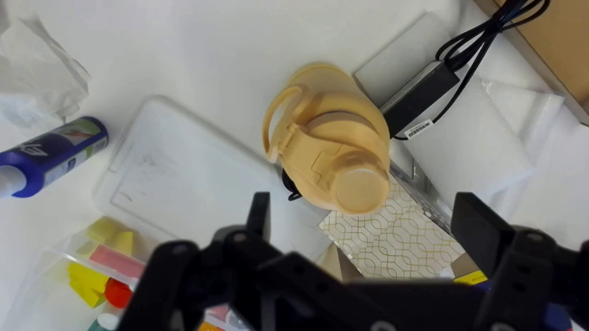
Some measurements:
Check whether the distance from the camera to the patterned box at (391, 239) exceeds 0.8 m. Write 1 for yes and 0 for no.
0
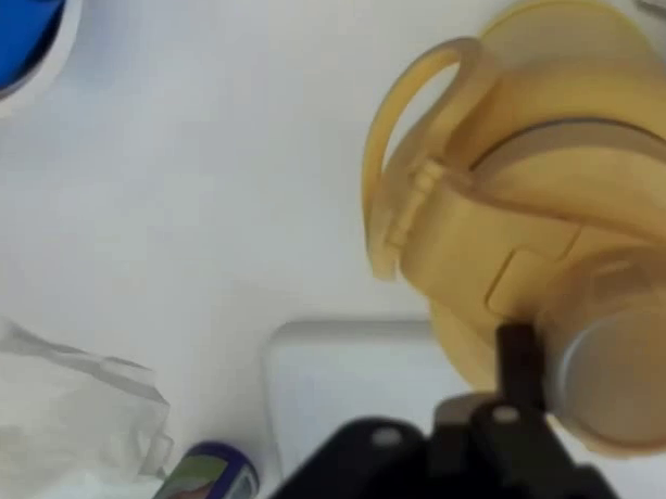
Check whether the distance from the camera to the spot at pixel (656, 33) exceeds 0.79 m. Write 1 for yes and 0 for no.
0
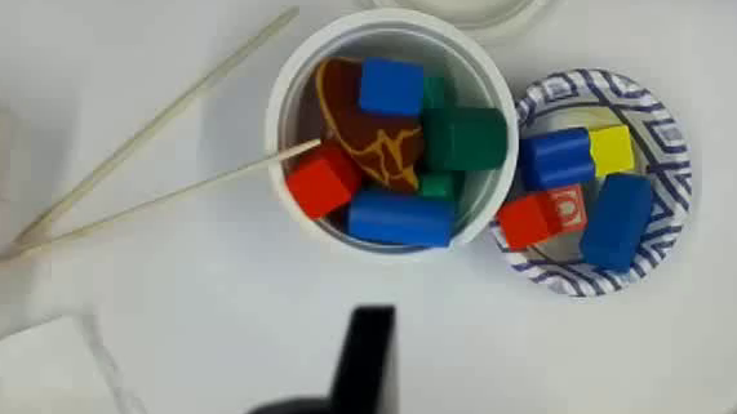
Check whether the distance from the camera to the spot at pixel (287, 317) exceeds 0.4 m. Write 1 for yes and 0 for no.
1
